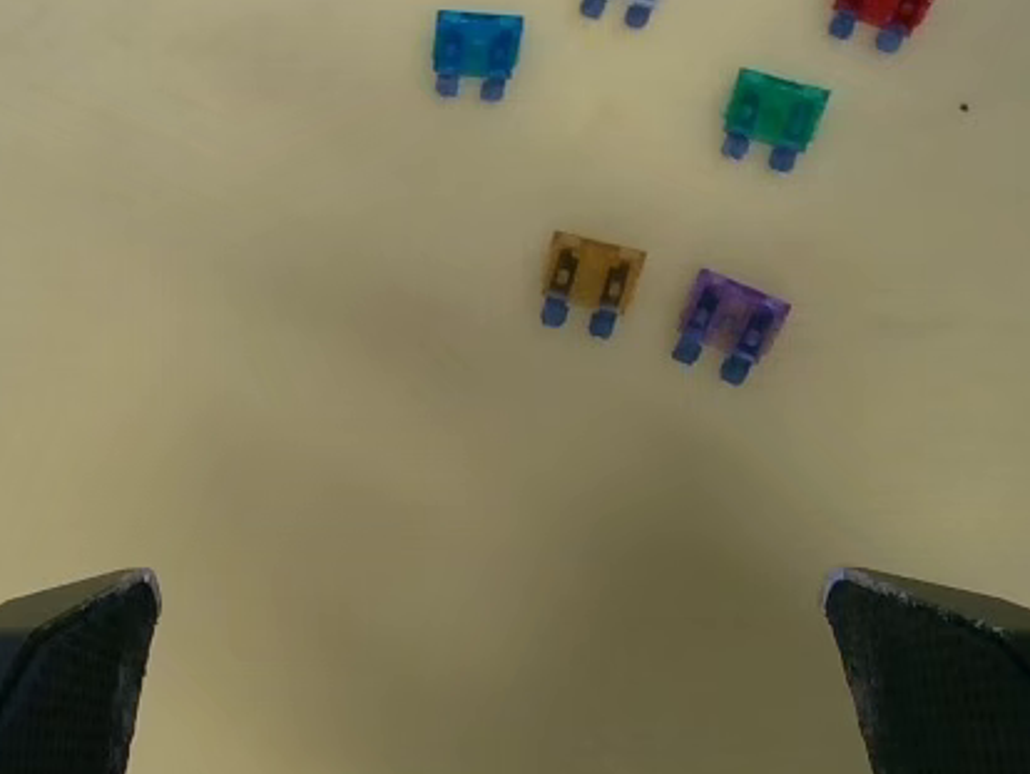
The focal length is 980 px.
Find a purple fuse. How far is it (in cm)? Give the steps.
Position in the image: (735, 317)
Edge pixels: (685, 311), (767, 347)
Apparent size = sqrt((767 - 685)^2 + (347 - 311)^2) = 90 px
Actual size ≈ 1.6 cm
Depth = focal length * actual size / apparent size = 980 * 1.6 / 90 = 17.4 cm
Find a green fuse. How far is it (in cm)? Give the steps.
Position in the image: (774, 110)
Edge pixels: (727, 109), (815, 133)
Apparent size = sqrt((815 - 727)^2 + (133 - 109)^2) = 91 px
Actual size ≈ 1.8 cm
Depth = focal length * actual size / apparent size = 980 * 1.8 / 91 = 19.4 cm
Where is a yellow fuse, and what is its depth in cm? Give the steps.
Position in the image: (590, 272)
Edge pixels: (545, 275), (629, 296)
Apparent size = sqrt((629 - 545)^2 + (296 - 275)^2) = 87 px
Actual size ≈ 1.7 cm
Depth = focal length * actual size / apparent size = 980 * 1.7 / 87 = 19.1 cm
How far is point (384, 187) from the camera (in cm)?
19.9
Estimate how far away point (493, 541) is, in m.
0.18
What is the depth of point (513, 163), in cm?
19.9
